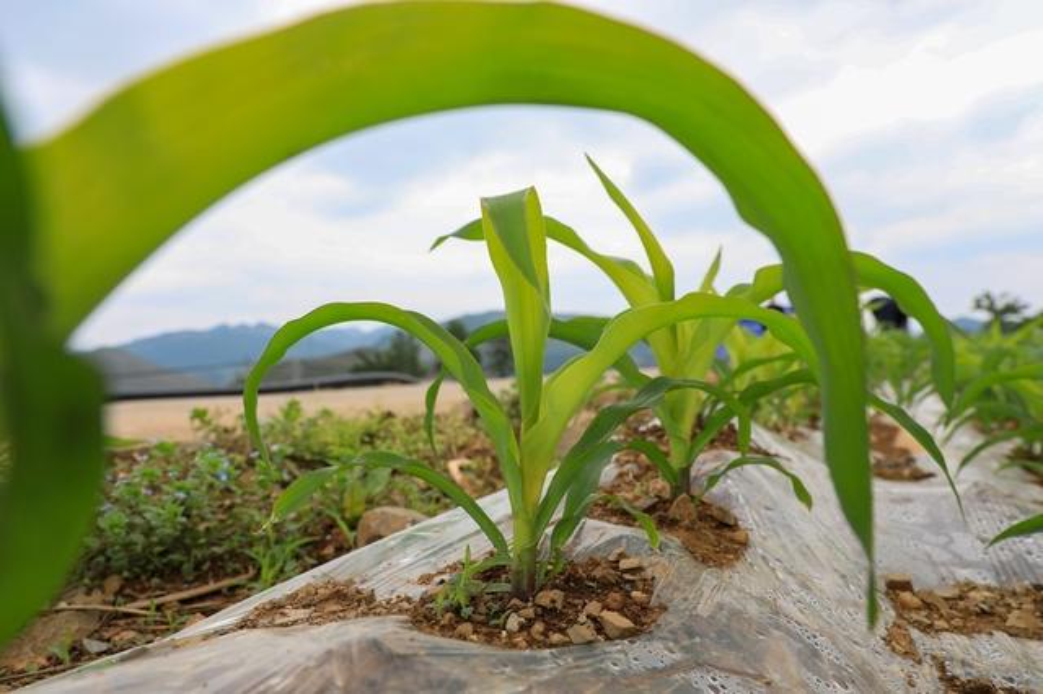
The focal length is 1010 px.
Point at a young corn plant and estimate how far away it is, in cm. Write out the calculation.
Pixel: (536, 395)
Opposite edges: (268, 458), (791, 321)
Apparent span = √((791 − 268)² + (458 − 321)²) = 541 px
Real span ≈ 32.9 cm
Distance = focal length × real span / apparent span = 1010 × 32.9 / 541 = 61.4 cm
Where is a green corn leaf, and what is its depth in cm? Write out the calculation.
Pixel: (620, 342)
Opposite edges: (522, 443), (750, 303)
Apparent span = √((750 − 522)² + (443 − 303)²) = 268 px
Real span ≈ 15.7 cm
Distance = focal length × real span / apparent span = 1010 × 15.7 / 268 = 59.2 cm
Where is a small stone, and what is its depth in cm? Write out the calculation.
Pixel: (385, 523)
Opposite edges: (356, 533), (422, 513)
Apparent span = √((422 − 356)² + (533 − 513)²) = 69 px
Real span ≈ 7.3 cm
Distance = focal length × real span / apparent span = 1010 × 7.3 / 69 = 106.9 cm
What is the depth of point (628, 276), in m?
0.822
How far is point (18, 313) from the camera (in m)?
0.286
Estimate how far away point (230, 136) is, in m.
0.334
